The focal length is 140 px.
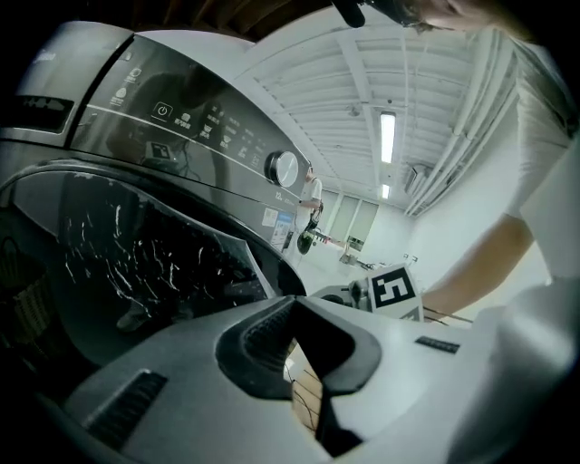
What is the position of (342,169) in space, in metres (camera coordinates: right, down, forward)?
(1.602, -2.014, 4.151)

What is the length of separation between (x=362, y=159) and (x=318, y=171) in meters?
2.16

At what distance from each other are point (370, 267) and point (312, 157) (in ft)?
14.34

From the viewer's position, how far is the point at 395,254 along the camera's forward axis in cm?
426.8

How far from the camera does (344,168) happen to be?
3932mm

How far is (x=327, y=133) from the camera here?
2632 millimetres

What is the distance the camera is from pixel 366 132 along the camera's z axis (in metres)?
2.08

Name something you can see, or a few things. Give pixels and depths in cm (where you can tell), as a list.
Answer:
- door glass [137,264]
- control panel [209,128]: 12.2 cm

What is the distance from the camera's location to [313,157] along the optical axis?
398.9 cm

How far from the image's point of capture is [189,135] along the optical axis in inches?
4.30

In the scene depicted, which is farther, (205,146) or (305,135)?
(305,135)

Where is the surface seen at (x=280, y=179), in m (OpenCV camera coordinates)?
(-0.022, -0.089, 0.228)

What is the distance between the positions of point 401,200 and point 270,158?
566.7 cm

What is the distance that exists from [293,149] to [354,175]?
4665mm

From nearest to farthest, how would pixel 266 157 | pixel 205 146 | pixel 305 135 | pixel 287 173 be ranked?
1. pixel 205 146
2. pixel 266 157
3. pixel 287 173
4. pixel 305 135

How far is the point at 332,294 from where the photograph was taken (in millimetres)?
228

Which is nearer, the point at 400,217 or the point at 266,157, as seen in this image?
the point at 266,157

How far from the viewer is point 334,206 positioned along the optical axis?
560.6 centimetres
